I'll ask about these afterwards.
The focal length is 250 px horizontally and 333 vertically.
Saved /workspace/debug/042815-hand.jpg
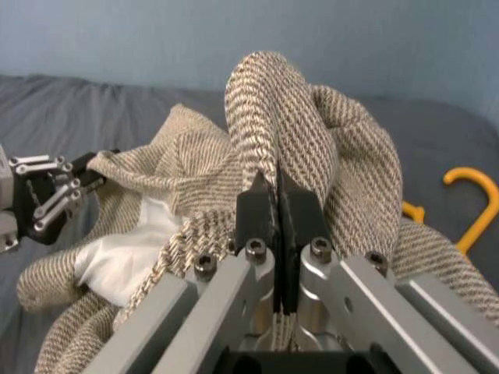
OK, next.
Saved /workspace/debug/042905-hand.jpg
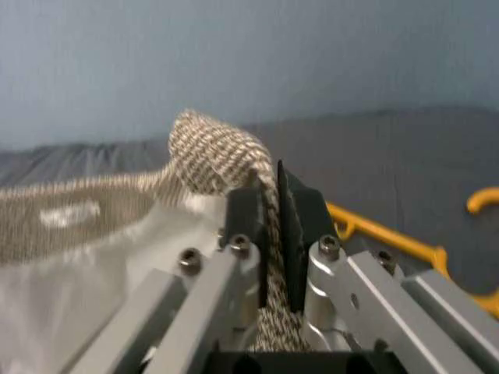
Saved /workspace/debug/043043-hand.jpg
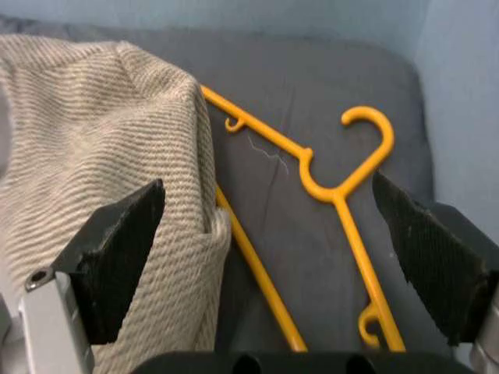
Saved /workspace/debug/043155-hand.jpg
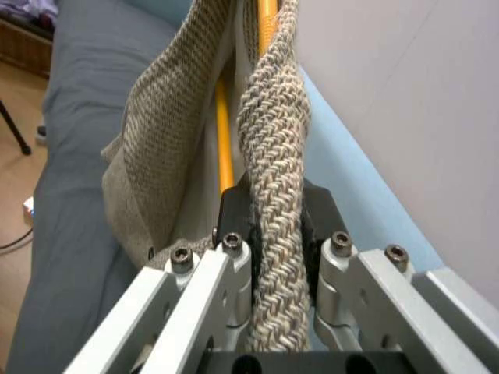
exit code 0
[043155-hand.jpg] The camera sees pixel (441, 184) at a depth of 0.588 meters.
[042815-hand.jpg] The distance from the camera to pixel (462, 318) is 0.062 meters.
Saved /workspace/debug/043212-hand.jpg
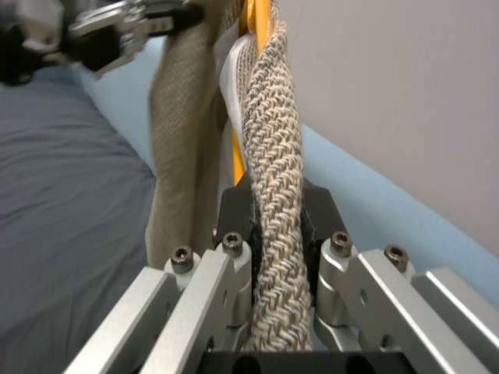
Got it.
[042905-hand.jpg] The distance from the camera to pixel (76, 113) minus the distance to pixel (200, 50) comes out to 0.199 meters.
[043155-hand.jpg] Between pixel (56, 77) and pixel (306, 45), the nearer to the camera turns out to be pixel (56, 77).
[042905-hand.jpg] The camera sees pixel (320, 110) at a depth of 0.493 meters.
